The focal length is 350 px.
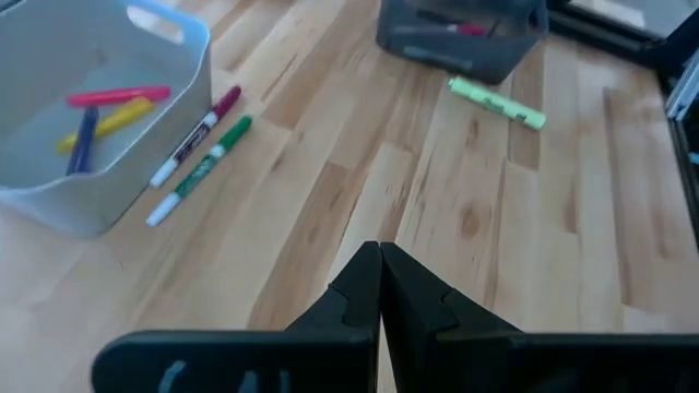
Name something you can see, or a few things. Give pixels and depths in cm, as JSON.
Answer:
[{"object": "dark red cap", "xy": [226, 103], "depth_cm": 35.2}, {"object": "green cap", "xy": [234, 133], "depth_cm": 33.7}]

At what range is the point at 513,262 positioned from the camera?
1.079ft

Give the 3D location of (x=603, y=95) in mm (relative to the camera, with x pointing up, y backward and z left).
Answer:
(148, -494, -354)

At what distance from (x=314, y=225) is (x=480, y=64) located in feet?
0.982

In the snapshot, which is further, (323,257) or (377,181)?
(377,181)

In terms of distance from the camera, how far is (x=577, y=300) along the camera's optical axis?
320 mm

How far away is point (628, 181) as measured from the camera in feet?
1.355

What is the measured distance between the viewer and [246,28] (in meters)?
0.429

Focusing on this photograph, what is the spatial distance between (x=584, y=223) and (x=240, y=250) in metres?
0.345

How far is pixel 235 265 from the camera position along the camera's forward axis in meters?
0.282

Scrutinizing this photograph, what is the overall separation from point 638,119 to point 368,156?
39.9 cm

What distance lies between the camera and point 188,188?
30.6 centimetres

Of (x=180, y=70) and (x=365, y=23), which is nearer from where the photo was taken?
(x=180, y=70)

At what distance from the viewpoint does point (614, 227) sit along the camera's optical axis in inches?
14.70

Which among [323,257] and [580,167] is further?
[580,167]

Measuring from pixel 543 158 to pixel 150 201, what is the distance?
409 millimetres

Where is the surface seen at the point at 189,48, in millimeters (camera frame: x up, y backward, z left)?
(136, -316, 146)

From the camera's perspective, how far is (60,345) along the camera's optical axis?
23.4 centimetres
